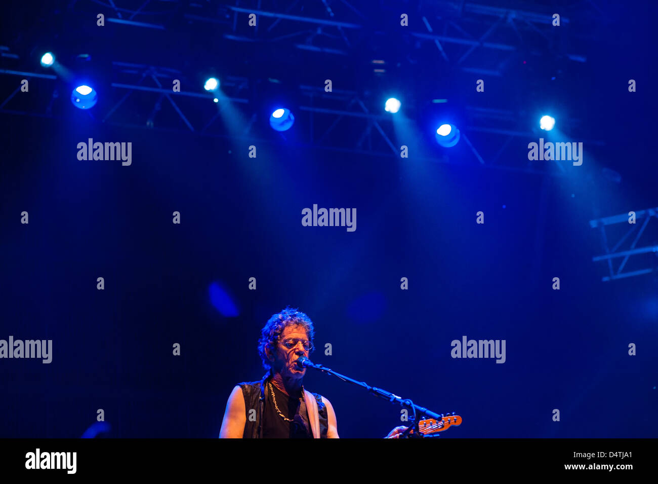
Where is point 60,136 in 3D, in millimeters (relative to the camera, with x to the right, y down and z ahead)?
(-2610, -1030, 6617)

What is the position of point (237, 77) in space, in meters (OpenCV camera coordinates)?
(-0.79, -1.41, 5.84)

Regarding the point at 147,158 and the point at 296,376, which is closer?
the point at 296,376

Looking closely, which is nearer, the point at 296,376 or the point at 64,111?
the point at 296,376

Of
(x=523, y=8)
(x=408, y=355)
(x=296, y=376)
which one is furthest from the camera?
(x=408, y=355)

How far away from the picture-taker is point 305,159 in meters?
7.26

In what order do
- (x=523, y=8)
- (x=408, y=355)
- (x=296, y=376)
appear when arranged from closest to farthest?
(x=296, y=376) < (x=523, y=8) < (x=408, y=355)

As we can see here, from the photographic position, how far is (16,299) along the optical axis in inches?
254

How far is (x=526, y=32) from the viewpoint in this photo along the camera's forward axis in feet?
20.7

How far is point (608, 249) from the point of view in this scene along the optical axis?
7559 mm

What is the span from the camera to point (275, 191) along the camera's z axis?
7.19 metres

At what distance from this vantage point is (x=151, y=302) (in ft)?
22.3

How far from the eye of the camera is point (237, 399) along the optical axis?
3.33 meters

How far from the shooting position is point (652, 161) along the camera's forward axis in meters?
7.19

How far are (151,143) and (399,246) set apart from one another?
9.33ft

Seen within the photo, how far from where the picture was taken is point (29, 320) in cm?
643

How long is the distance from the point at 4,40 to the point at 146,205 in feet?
6.56

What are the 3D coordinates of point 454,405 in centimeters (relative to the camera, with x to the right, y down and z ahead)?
(135, 175, 729)

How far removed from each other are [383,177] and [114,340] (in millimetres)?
3265

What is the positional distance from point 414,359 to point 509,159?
2.42 meters

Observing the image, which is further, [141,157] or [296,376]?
[141,157]

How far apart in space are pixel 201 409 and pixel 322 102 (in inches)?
128

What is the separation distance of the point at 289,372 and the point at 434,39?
148 inches
